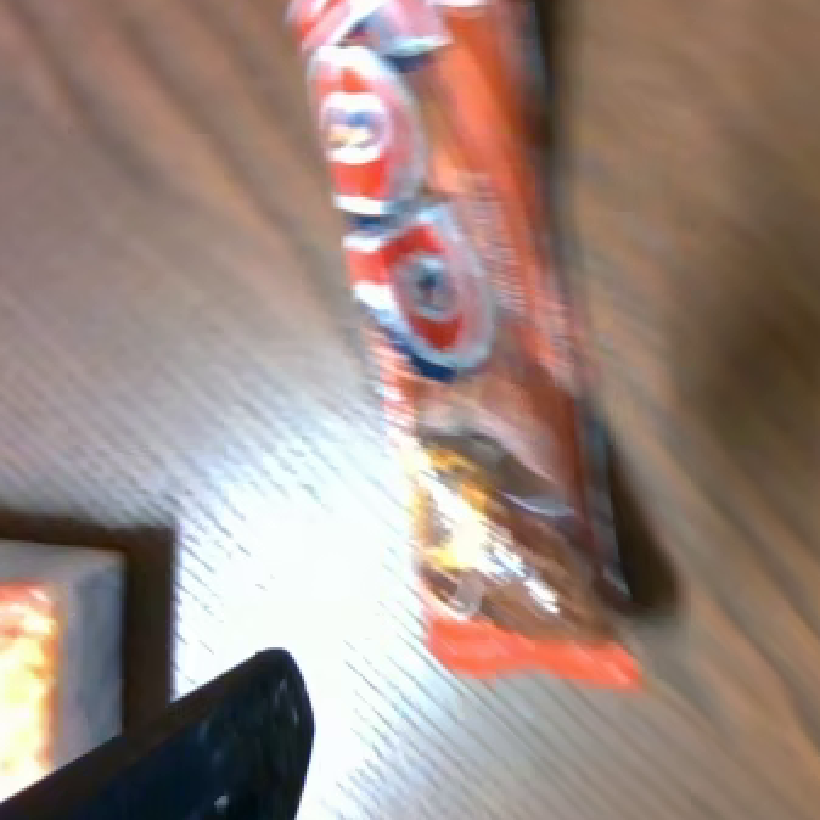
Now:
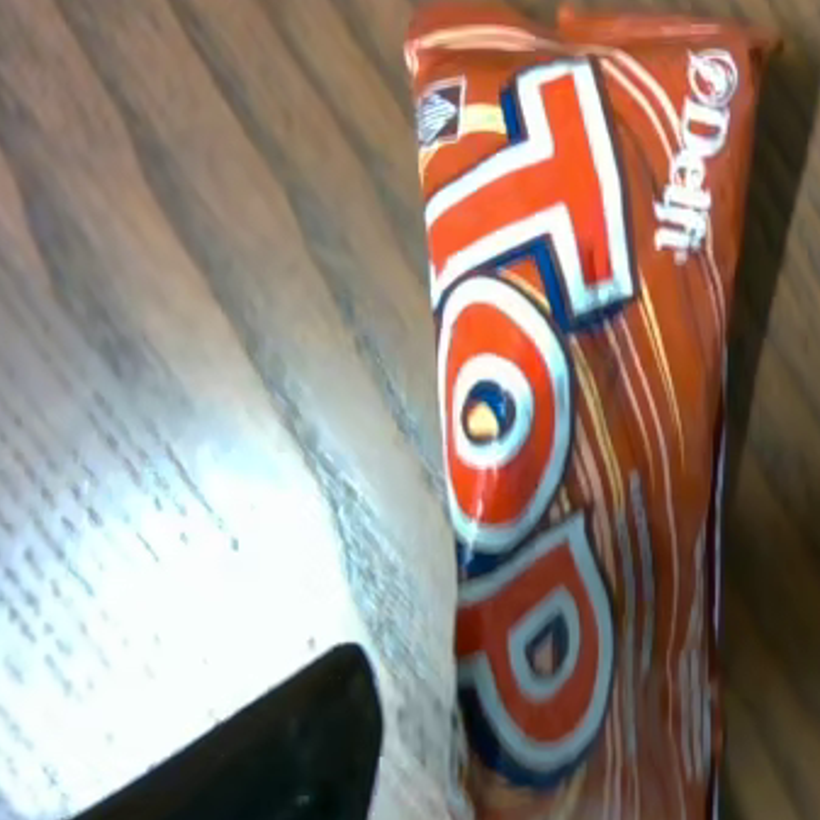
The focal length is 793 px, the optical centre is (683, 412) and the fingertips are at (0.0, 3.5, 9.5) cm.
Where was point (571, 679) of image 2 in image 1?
[452, 311]
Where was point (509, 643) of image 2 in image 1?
[403, 279]
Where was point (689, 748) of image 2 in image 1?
[562, 370]
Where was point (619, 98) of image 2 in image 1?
out of view
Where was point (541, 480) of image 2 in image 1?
[400, 176]
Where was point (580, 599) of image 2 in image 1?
[455, 259]
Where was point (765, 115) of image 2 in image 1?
out of view
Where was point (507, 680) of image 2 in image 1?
[405, 303]
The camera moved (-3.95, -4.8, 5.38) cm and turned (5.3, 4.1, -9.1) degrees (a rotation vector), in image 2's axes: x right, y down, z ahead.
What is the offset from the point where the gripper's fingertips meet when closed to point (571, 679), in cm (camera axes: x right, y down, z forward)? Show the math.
Match in image 1: (452, 311)
Lens distortion: small
Without the rotation = (452, 311) rotated by (-5.3, -4.1, 9.1) degrees = (405, 343)
Shift in y = 343 - 679 = -336 px
Pixels from centre = 343 - 412 = -69 px
Depth = (focal length * move down - pixels from centre * move ahead) / shift = (793 * (-4.8) - (-69) * 5.38) / (-336) = (-3806.4 - (-371.22)) / (-336) = -3435.18 / (-336) = 10.2 cm
Right of the camera = (x - centre x) * depth / focal length = (571 - 683) * 10.2 / 793 = -1.4 cm
Down from the camera = (y - centre y) * depth / focal length = (679 - 412) * 10.2 / 793 = 3.4 cm
Offset = (right, down, depth) - fingertips = (-1.4, 3.4, 10.2) - (0.0, 3.5, 9.5) = (-1.4, -0.1, 0.7) cm
Would closing now pinch that exact spot? maybe
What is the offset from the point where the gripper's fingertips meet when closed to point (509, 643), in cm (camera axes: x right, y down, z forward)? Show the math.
Match in image 1: (403, 279)
Lens distortion: small
Without the rotation = (403, 279) rotated by (-5.3, -4.1, 9.1) degrees = (361, 303)
Shift in y = 303 - 643 = -340 px
Pixels from centre = 303 - 412 = -109 px
Depth = (focal length * move down - pixels from centre * move ahead) / shift = (793 * (-4.8) - (-109) * 5.38) / (-340) = (-3806.4 - (-586.42)) / (-340) = -3219.98 / (-340) = 9.5 cm
Right of the camera = (x - centre x) * depth / focal length = (509 - 683) * 9.5 / 793 = -2.1 cm
Down from the camera = (y - centre y) * depth / focal length = (643 - 412) * 9.5 / 793 = 2.8 cm
Offset = (right, down, depth) - fingertips = (-2.1, 2.8, 9.5) - (0.0, 3.5, 9.5) = (-2.1, -0.7, 0.0) cm
Would closing now pinch that exact spot? maybe
